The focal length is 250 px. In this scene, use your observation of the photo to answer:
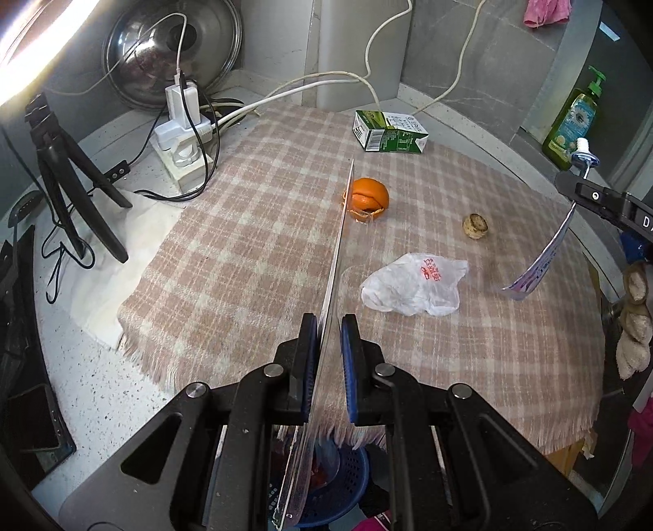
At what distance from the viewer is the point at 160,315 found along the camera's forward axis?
0.583 feet

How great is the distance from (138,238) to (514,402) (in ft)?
1.400

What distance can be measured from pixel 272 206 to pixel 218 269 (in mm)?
93

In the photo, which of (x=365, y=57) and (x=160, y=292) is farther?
(x=365, y=57)

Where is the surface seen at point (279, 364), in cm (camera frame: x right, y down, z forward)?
(-1.7, 3.7, 8.2)

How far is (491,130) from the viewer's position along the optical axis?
43.1cm

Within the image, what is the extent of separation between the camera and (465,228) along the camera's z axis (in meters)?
0.286

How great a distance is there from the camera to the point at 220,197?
26.5 centimetres

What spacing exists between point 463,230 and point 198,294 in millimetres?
310

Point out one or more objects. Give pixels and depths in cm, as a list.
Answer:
- small brown shell (476, 226): 27.3 cm
- pink-and-cream checked cloth (253, 262): 22.7 cm

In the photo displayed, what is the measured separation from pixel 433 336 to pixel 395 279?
64 millimetres

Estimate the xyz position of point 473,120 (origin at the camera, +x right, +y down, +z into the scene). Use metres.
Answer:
(0.336, -0.319, 0.448)

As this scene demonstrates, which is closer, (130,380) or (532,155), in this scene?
(130,380)

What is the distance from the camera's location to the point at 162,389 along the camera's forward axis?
15.8 centimetres

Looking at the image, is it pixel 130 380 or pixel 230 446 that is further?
pixel 130 380

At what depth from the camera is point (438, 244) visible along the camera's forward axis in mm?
271

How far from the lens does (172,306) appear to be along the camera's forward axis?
187mm

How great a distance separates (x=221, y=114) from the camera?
1.209ft
